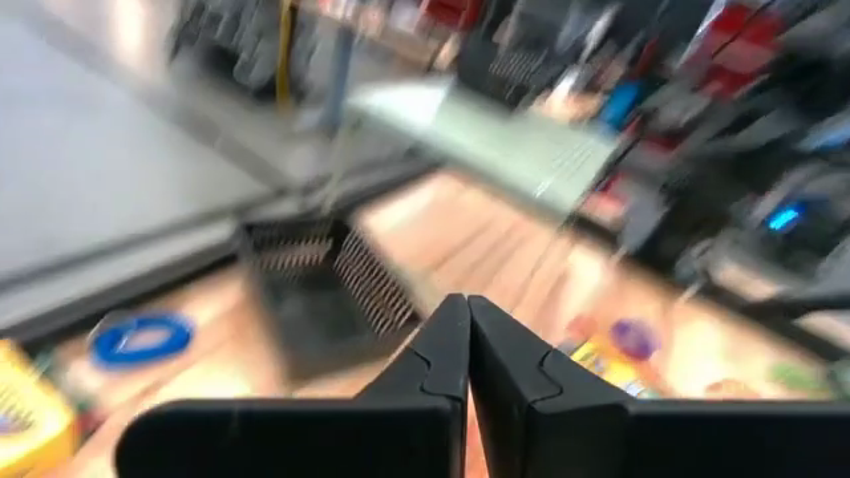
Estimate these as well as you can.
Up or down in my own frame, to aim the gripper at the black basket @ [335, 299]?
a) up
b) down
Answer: b) down
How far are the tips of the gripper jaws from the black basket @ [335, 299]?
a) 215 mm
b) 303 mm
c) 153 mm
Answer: b) 303 mm
